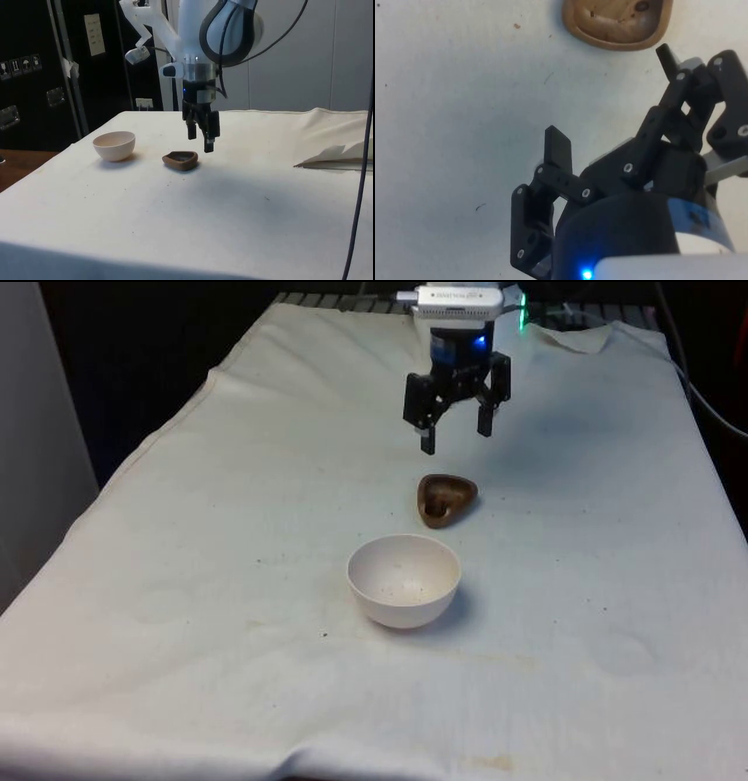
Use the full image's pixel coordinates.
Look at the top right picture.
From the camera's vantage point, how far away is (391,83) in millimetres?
313

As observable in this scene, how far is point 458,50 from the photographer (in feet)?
0.96

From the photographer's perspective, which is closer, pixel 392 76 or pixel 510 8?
pixel 510 8

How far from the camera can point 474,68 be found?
0.995 ft

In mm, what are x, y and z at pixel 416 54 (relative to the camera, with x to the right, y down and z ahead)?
(-116, -68, 297)

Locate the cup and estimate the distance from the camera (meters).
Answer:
(618, 20), 0.272 meters

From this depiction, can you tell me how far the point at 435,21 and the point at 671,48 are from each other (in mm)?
184

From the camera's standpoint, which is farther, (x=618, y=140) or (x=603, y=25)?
(x=618, y=140)

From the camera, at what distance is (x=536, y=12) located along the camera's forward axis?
276 millimetres

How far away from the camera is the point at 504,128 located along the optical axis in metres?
0.34

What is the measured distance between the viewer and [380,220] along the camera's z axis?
418 millimetres

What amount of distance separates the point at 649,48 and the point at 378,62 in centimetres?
21.8

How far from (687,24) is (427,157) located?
0.26 meters

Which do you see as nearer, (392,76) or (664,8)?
(664,8)

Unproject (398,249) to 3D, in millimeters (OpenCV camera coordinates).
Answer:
(-199, 134, 449)

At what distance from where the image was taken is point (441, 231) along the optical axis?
428 millimetres

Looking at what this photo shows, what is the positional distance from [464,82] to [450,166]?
0.326 ft

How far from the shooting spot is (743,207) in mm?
399
